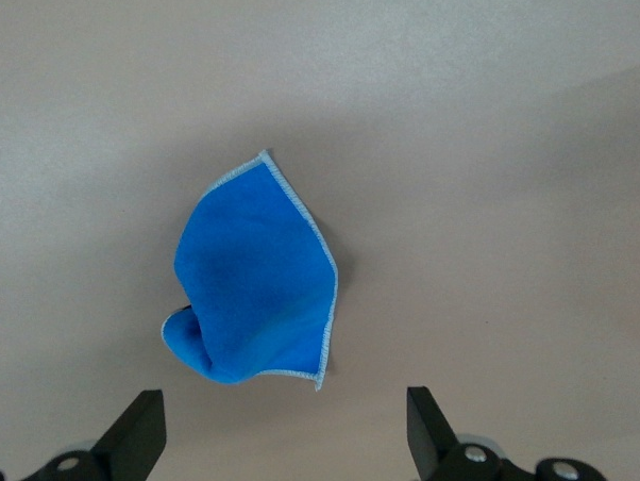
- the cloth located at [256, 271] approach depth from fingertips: 15 cm
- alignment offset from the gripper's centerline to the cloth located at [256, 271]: 3 cm left; 2 cm up
